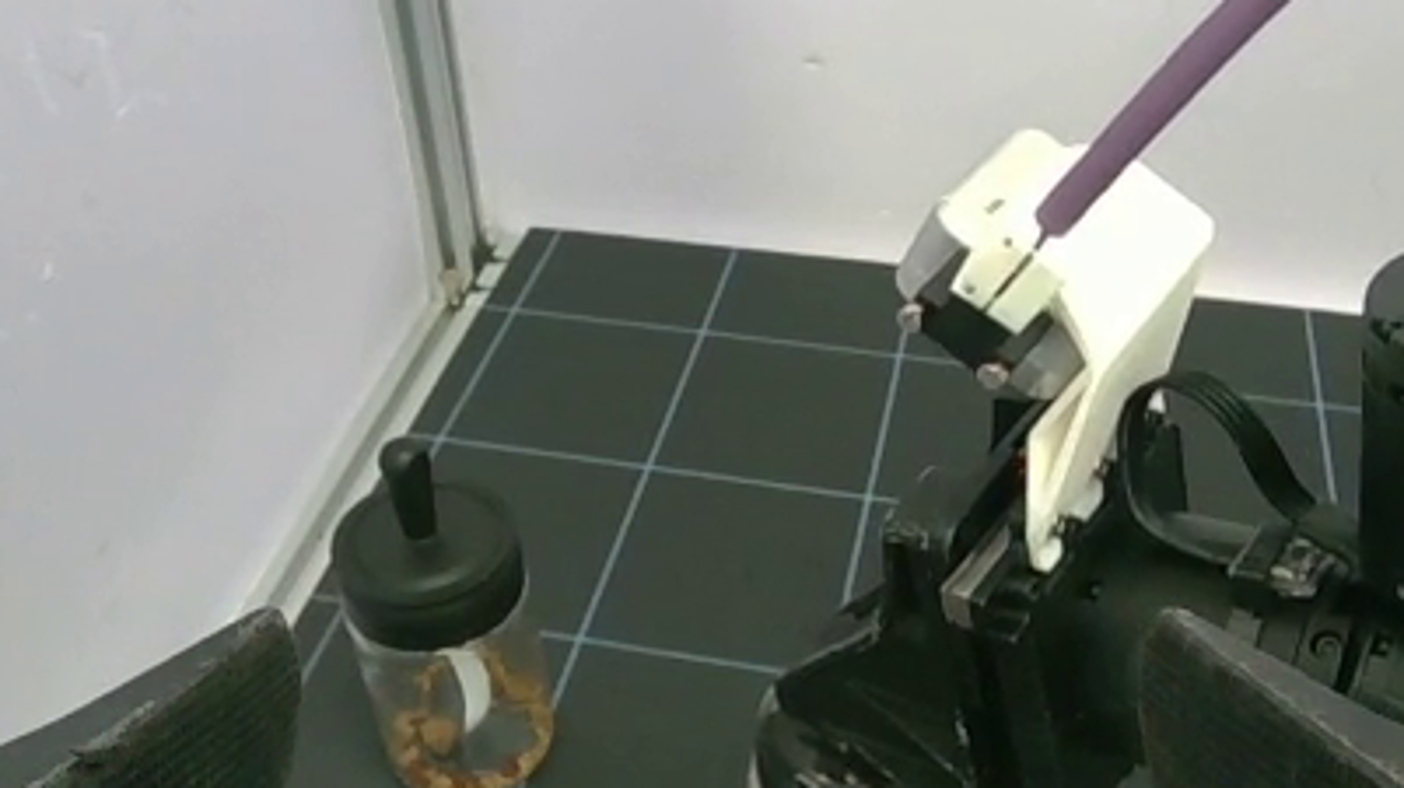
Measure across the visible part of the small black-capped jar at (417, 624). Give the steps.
Physical span ~ 5.8 cm
Edges: (351, 639), (526, 602)
Apparent span = sqrt((526 - 351)**2 + (639 - 602)**2) = 179 px
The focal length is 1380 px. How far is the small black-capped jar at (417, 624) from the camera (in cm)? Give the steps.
Depth = focal length * physical span / apparent span = 1380 * 5.8 / 179 = 44.7 cm
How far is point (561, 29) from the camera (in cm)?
72.9
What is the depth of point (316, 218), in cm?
65.9
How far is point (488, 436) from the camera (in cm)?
66.3
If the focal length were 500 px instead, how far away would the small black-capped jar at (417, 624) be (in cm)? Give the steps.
Depth = focal length * physical span / apparent span = 500 * 5.8 / 179 = 16.2 cm
